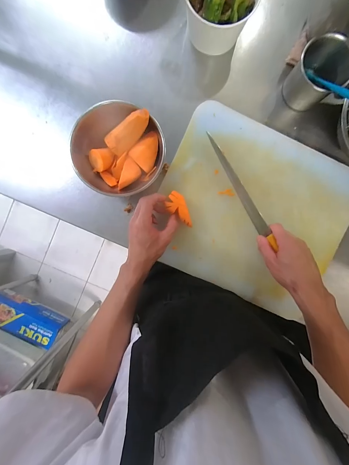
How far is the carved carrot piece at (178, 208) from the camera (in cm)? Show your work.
Opposite edges: (165, 203), (191, 222)
Real span ~ 6.2 cm
Span in the image = sqrt((191 - 165)**2 + (222 - 203)**2) = 32 px
Focal length ~ 210 px
Depth = focal length * real span / span in the image = 210 * 6.2 / 32 = 40.7 cm
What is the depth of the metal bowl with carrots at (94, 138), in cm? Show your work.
Opposite edges: (117, 100), (117, 197)
Real span ~ 19.2 cm
Span in the image = 197 - 100 = 97 px
Depth = focal length * real span / span in the image = 210 * 19.2 / 97 = 41.6 cm
